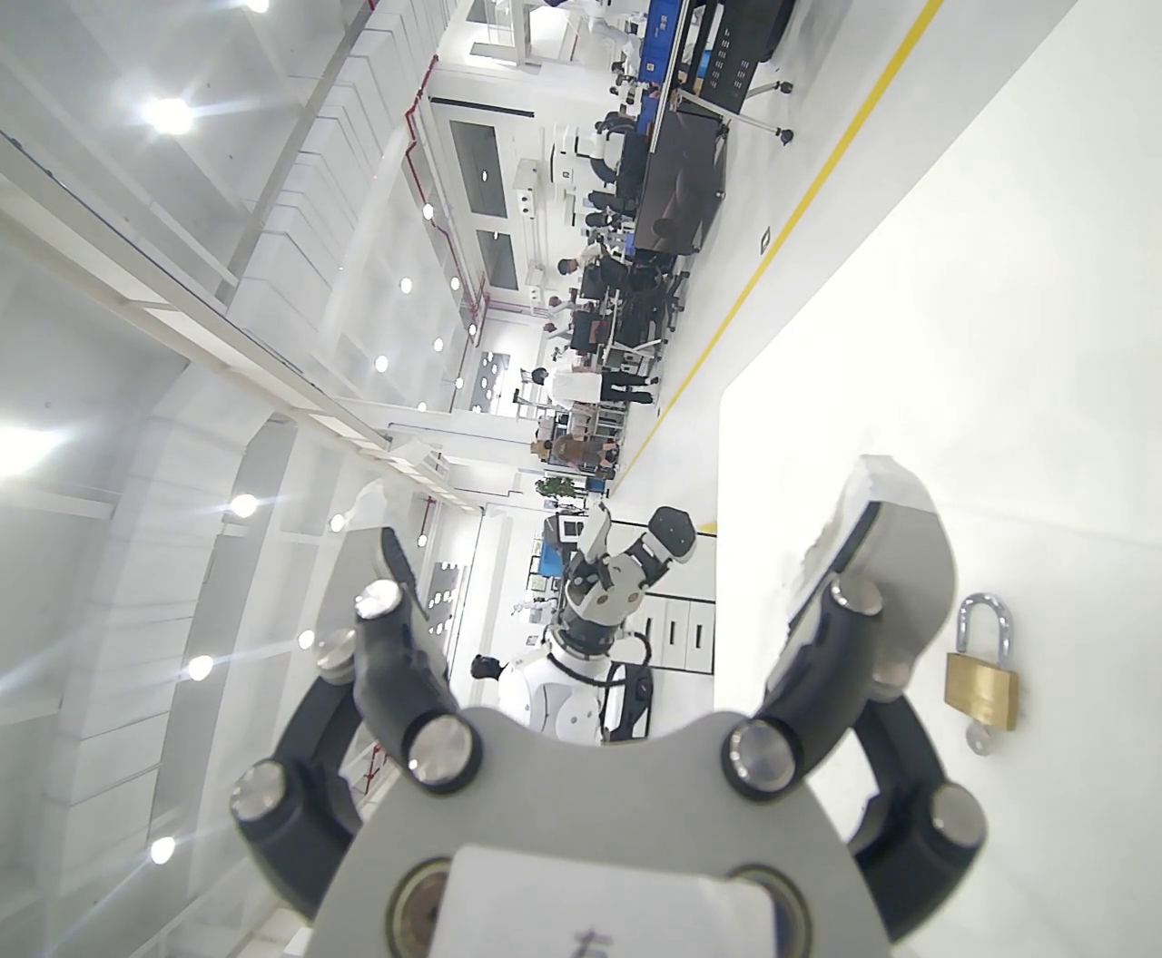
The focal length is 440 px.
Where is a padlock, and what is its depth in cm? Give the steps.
Pixel: (982, 689)
Opposite edges: (980, 723), (986, 593)
Apparent span = sqrt((986 - 980)^2 + (723 - 593)^2) = 130 px
Real span: about 7.9 cm
Depth = focal length * real span / apparent span = 440 * 7.9 / 130 = 26.7 cm
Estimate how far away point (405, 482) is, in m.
5.806
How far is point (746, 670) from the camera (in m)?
0.581
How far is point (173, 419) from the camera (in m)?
2.668
